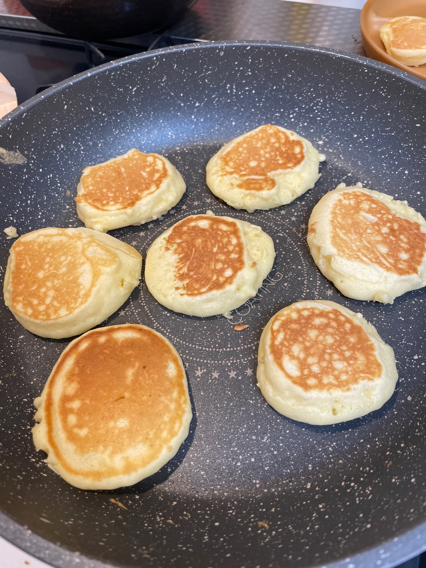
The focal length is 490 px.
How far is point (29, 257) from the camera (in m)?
0.26
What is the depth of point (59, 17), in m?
0.30
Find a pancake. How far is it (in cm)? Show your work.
Position in the image: (113, 407)
Edge pixels: (67, 481), (159, 334)
Apparent size = √((159 − 67)² + (481 − 334)²) = 173 px
True size ≈ 8.0 cm
Depth = focal length × true size ÷ apparent size = 490 × 8.0 ÷ 173 = 22.7 cm
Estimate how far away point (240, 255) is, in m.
0.26
